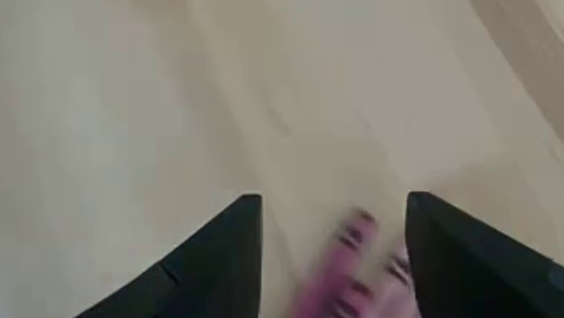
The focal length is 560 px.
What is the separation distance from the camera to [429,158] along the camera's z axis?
0.206 m

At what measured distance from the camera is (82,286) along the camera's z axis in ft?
0.605

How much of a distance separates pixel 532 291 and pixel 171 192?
0.146m

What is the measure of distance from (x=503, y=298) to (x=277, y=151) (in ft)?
0.451

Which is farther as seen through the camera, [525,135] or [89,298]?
[525,135]

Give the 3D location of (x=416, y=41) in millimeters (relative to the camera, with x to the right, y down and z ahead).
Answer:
(54, -47, 220)

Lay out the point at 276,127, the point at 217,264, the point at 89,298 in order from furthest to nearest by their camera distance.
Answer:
the point at 276,127 > the point at 89,298 > the point at 217,264

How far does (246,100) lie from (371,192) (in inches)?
2.26

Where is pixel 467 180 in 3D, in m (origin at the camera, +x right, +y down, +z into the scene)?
(0.068, 0.008, 0.204)

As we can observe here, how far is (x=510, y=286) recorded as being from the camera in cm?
6.8

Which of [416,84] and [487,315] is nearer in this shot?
[487,315]

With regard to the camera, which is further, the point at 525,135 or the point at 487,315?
the point at 525,135

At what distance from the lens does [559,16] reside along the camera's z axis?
0.229 m

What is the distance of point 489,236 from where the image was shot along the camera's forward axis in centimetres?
8.5

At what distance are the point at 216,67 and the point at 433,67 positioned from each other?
86 mm

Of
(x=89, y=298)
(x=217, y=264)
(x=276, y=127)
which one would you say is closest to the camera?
(x=217, y=264)

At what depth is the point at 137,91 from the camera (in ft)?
0.678

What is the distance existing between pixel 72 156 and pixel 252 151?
0.064 metres

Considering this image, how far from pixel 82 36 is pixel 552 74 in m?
0.187

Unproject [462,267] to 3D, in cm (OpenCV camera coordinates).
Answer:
(2.6, 1.6, 8.1)

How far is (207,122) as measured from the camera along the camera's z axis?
0.204 metres

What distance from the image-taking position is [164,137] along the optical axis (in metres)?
0.202

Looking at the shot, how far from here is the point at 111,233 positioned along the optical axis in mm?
190
